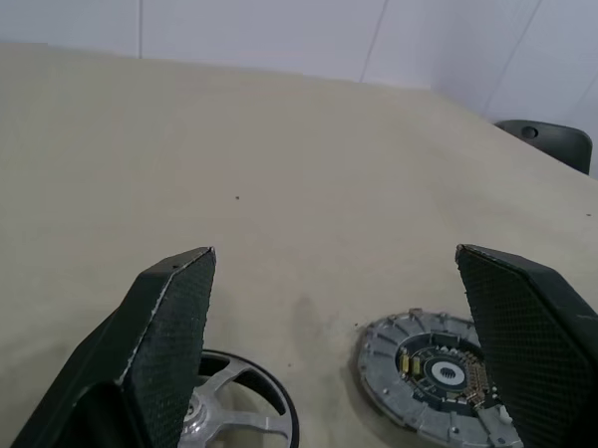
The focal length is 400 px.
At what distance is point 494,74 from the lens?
831 mm

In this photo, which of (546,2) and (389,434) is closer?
(389,434)

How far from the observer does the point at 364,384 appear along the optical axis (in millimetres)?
178

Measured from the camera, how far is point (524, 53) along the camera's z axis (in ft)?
2.716

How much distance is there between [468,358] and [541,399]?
135mm

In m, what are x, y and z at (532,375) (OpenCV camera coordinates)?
(0.043, 0.028, 0.071)

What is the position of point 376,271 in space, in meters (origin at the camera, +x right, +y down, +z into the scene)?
(0.051, 0.032, 0.261)

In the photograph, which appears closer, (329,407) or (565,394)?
(565,394)

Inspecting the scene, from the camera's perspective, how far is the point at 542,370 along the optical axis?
0.069 meters

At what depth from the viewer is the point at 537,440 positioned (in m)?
0.071

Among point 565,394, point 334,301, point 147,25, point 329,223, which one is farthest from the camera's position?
point 147,25

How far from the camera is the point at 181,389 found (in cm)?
7.8

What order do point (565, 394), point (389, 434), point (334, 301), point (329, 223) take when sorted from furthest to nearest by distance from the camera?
point (329, 223), point (334, 301), point (389, 434), point (565, 394)

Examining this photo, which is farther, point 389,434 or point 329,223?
point 329,223

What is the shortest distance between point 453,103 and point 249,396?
774mm

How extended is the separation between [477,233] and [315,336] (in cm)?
20.2

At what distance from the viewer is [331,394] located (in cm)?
17.8

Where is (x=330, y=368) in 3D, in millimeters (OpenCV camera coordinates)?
(15, 70, 189)

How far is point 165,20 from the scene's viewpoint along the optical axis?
0.495 meters

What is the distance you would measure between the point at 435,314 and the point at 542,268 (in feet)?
0.506

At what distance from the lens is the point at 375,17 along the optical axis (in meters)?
0.632

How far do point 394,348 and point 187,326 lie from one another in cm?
13.9

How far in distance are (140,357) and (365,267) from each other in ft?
0.696
